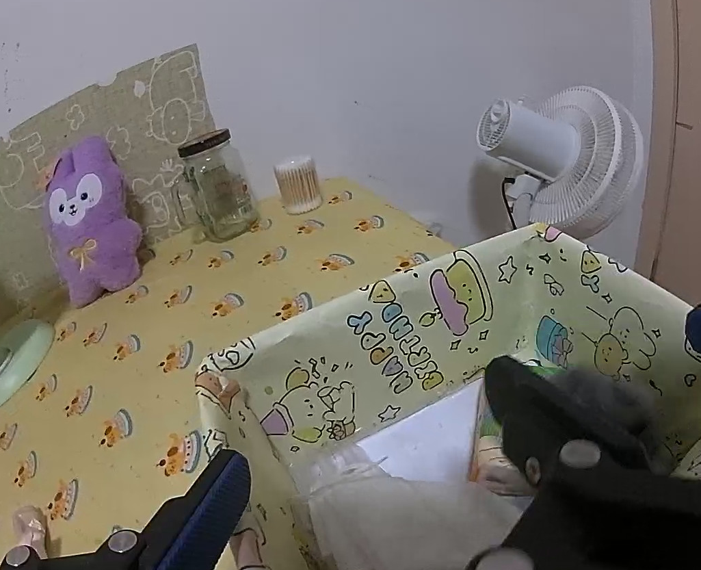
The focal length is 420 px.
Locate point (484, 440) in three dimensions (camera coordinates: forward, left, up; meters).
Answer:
(0.179, -0.061, -0.071)

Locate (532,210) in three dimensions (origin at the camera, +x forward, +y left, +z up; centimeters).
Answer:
(67.6, -30.9, 13.6)

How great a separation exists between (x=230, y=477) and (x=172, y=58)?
0.61 m

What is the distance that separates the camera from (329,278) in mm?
400

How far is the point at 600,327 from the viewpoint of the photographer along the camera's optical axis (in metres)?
0.18

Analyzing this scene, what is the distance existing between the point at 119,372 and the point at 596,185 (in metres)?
0.67

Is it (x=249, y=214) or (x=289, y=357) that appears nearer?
(x=289, y=357)

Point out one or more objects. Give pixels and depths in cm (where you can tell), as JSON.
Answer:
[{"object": "worktop", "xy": [265, 285], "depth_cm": 41.8}, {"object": "white roll", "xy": [403, 538]}, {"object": "purple plush", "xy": [92, 222], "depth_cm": 47.5}]

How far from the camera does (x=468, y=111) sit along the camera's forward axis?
0.73m

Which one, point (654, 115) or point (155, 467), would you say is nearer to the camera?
point (155, 467)

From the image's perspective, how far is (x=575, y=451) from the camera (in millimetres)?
61

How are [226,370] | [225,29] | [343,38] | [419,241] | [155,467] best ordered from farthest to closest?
[343,38]
[225,29]
[419,241]
[155,467]
[226,370]

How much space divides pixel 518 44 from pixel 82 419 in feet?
2.96

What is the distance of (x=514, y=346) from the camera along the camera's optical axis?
234 millimetres

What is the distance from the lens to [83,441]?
0.28 meters

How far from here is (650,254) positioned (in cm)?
102.1

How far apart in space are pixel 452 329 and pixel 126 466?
0.805 ft

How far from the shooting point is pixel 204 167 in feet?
1.64
